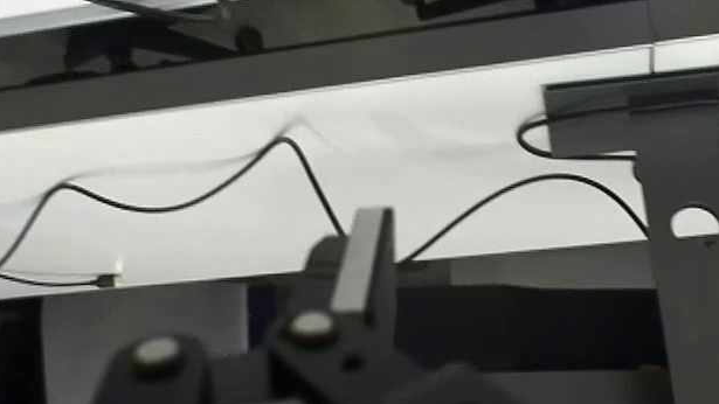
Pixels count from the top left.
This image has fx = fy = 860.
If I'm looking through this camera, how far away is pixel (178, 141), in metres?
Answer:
approximately 0.854 m
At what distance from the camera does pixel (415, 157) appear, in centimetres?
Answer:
approximately 89.7 cm
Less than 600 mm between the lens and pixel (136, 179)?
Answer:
no
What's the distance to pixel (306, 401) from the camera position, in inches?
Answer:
approximately 4.4 in
